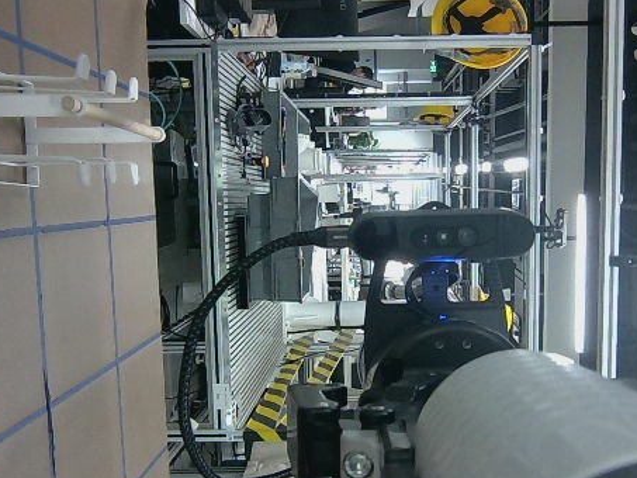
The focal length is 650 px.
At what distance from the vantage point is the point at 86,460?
39.98 inches

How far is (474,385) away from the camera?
15.2 cm

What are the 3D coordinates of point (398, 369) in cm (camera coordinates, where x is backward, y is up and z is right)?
(-27.2, -5.5, 3.4)

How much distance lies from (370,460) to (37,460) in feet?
2.683

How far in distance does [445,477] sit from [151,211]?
1260mm

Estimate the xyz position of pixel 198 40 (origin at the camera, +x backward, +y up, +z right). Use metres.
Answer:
(-1.873, 0.552, -0.330)

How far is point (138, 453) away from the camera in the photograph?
1.229m

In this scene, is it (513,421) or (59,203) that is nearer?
(513,421)

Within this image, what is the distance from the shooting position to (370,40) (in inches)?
72.02

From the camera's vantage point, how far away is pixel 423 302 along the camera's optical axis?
0.954 feet

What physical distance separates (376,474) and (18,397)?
76.6 cm

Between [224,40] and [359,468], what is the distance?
1.822 meters

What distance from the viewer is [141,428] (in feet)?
4.098

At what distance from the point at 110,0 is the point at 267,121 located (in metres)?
1.042

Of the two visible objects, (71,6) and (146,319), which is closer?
(71,6)

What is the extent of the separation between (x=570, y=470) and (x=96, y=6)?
1.155m

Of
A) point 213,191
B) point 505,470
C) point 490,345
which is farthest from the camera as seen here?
point 213,191

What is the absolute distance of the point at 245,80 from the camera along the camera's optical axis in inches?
86.32

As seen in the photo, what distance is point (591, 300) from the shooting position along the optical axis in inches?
52.79

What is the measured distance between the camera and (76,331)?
99.7 centimetres

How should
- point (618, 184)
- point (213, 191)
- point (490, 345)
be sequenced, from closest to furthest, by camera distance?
point (490, 345), point (618, 184), point (213, 191)

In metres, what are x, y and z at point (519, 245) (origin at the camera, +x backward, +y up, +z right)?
(-0.301, -0.003, 0.095)

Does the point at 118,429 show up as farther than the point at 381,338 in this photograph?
Yes
